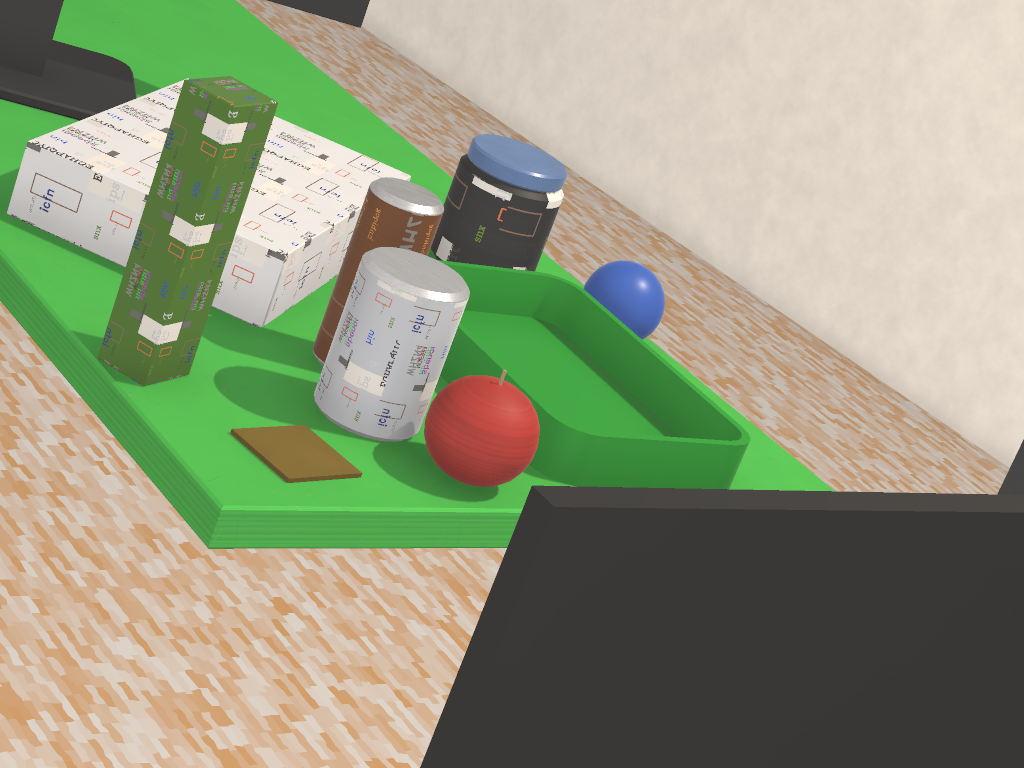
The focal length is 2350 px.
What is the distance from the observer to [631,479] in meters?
1.607

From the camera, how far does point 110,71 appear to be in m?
2.019

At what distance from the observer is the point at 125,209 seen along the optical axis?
164.3 cm

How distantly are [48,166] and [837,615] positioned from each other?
0.675 m

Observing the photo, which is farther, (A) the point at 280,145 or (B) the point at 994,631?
(A) the point at 280,145

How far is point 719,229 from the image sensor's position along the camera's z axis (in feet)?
16.739

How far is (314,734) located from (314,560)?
0.444 metres

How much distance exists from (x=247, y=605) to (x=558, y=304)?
129.5cm

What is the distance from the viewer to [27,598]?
285.8cm

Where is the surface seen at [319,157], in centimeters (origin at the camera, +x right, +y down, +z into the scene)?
(-15.1, -17.8, 184.4)

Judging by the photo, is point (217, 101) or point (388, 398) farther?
point (388, 398)

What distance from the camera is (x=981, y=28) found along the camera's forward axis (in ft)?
15.158

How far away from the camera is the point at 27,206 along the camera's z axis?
1662 mm

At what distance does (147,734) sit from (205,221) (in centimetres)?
134.5

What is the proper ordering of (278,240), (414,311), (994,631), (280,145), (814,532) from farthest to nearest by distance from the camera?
(280,145) → (278,240) → (414,311) → (994,631) → (814,532)

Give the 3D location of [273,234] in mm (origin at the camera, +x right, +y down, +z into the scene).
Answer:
(-167, -105, 1649)

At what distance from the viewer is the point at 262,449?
1.456 m
